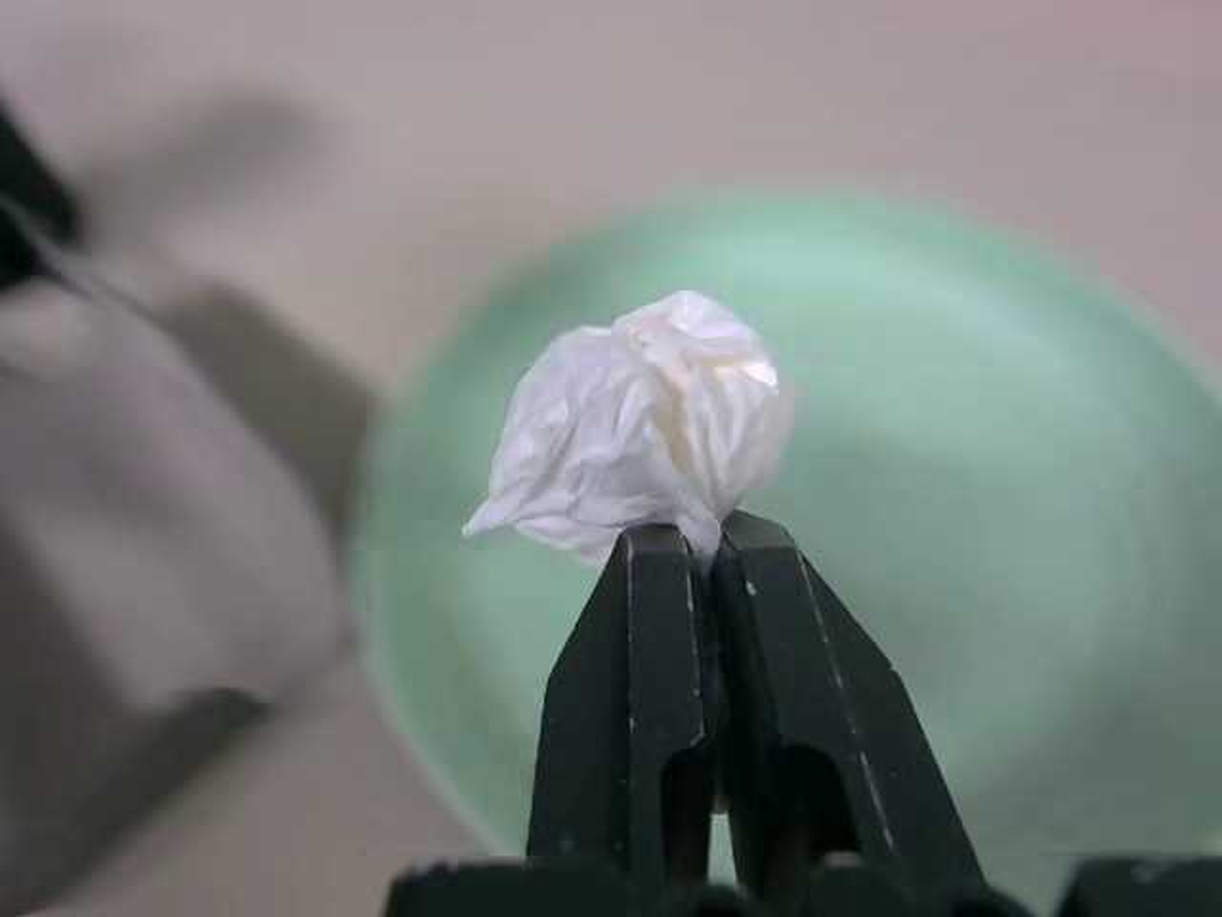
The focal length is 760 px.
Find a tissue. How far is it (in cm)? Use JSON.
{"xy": [640, 430], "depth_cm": 9.4}
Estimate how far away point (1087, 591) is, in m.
0.168
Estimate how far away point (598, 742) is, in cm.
6.2
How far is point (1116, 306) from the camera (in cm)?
19.7
